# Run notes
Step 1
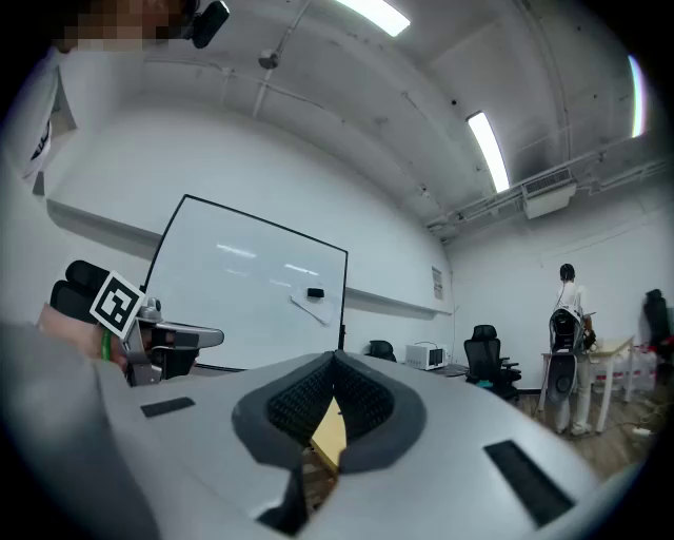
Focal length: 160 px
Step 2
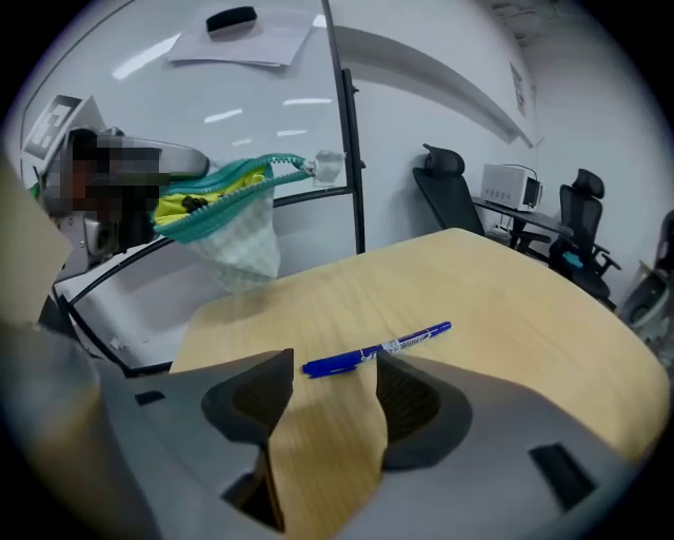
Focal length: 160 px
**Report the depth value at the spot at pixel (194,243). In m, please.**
0.09

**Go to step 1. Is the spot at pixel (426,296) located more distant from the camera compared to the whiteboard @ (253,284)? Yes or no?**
yes

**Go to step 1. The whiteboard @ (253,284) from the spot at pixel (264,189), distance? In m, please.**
0.83

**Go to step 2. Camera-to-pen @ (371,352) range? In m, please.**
0.12

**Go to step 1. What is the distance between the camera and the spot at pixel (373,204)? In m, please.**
1.92

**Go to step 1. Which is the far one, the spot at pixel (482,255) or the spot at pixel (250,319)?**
spot at pixel (482,255)

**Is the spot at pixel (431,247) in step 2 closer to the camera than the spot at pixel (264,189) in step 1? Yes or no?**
yes

